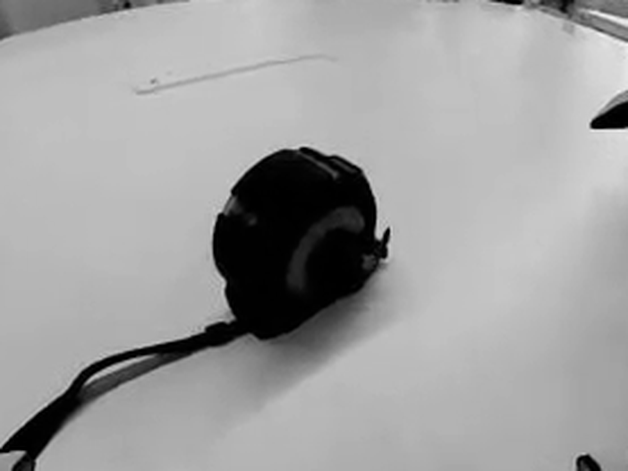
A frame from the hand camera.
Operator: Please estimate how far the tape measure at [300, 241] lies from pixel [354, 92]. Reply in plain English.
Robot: That's roughly 40.4 centimeters.
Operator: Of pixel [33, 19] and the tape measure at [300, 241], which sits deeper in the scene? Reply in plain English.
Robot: Pixel [33, 19] is the more distant one.
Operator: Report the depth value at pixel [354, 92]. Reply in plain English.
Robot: Around 57.1 centimeters.
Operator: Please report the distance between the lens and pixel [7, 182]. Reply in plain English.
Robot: Approximately 36.3 centimeters.
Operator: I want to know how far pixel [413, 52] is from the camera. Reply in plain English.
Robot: Estimated at 76.9 centimeters.
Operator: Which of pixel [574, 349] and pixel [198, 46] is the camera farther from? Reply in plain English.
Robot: It would be pixel [198, 46].
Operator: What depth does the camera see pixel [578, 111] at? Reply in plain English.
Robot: Depth: 61.3 centimeters.
